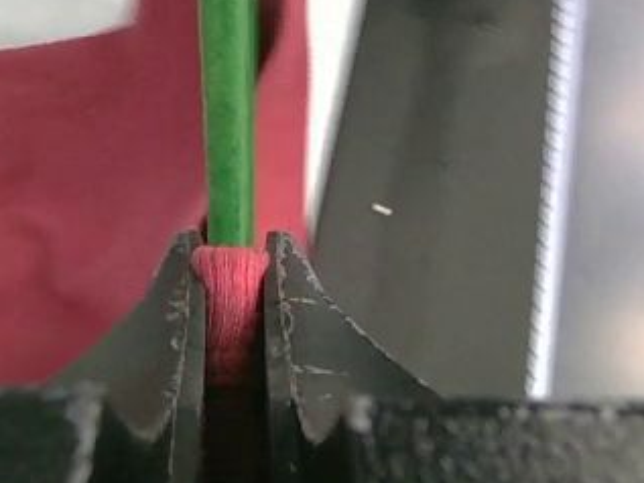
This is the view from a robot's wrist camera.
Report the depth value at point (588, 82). About 0.46 m from the camera.
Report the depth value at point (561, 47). About 0.46 m from the camera.
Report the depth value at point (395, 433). About 0.04 m from the camera.
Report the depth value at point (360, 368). About 0.09 m from the camera.
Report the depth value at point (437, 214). About 0.41 m from the camera.
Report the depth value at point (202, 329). About 0.10 m from the camera.
